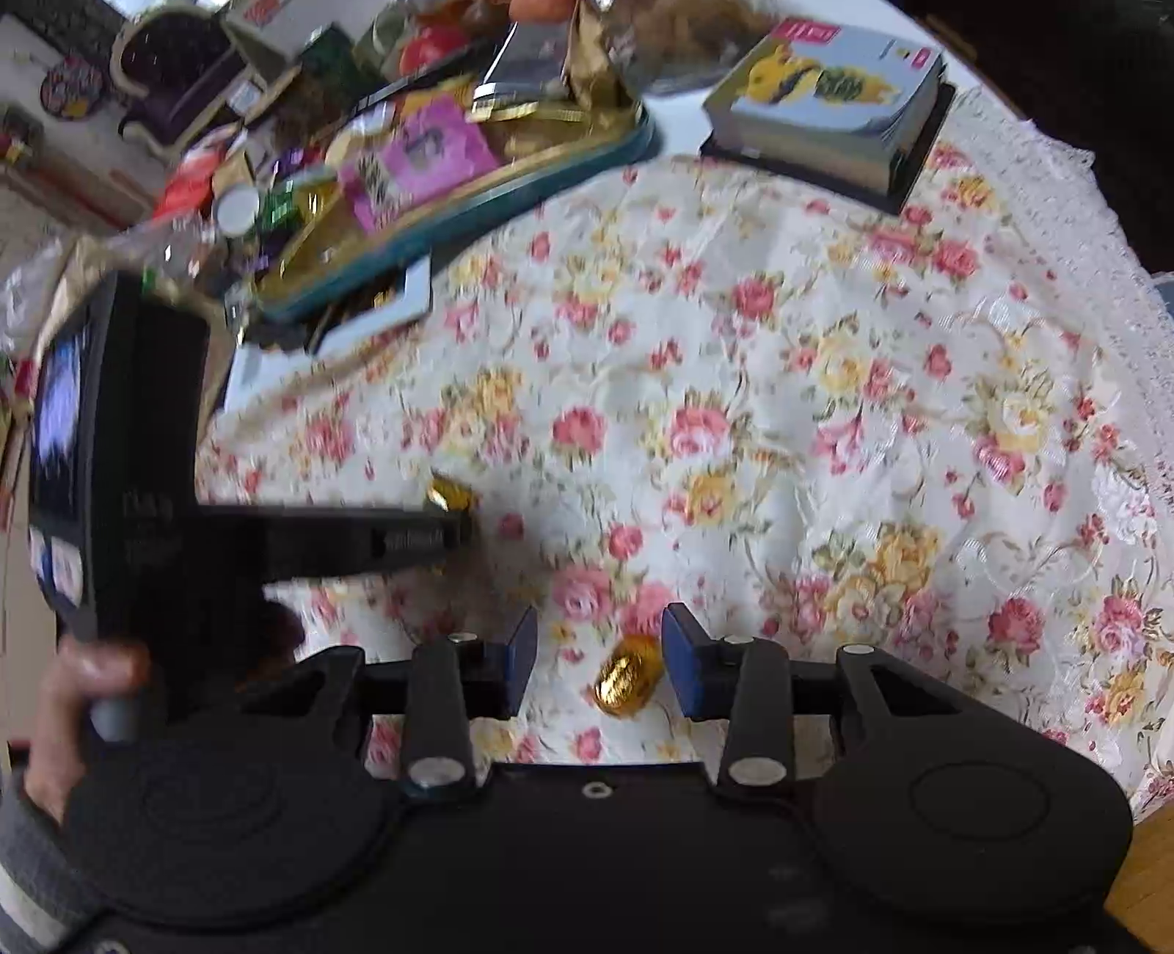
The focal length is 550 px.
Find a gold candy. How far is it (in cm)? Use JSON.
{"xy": [625, 684], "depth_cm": 21.3}
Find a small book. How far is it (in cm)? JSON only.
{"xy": [833, 100], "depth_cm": 22.0}
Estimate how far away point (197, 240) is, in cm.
37.3
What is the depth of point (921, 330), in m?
0.210
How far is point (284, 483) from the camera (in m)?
0.339
